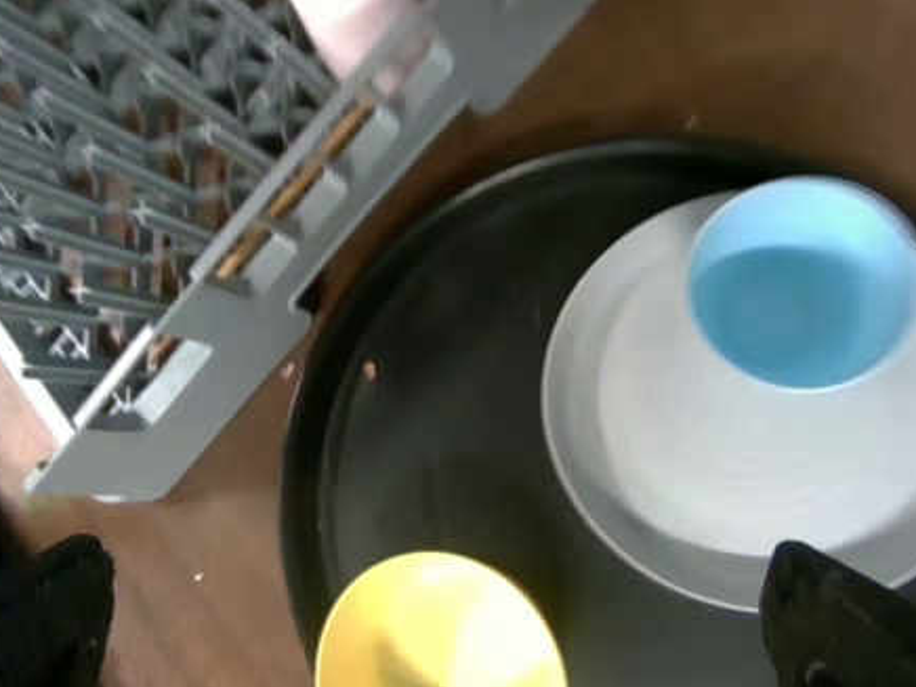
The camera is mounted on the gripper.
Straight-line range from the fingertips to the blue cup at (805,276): twenty-five centimetres.
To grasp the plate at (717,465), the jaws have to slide right.
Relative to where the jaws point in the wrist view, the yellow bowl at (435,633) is twenty-two centimetres down.
